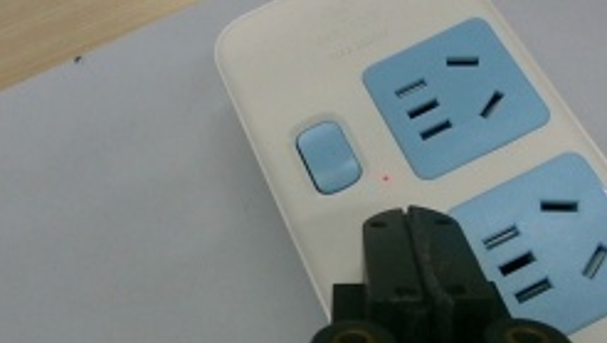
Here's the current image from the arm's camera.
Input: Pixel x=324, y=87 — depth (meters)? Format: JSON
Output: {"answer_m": 0.135}
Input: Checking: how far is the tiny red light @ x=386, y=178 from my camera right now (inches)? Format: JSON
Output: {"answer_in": 4.8}
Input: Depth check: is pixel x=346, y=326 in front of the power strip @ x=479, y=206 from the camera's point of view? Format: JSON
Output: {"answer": true}
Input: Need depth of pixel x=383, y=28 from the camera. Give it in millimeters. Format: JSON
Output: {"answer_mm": 138}
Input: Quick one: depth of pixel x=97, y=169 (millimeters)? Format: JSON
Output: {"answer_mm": 176}
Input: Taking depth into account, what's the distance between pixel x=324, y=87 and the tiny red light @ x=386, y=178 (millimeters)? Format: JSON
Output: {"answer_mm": 30}
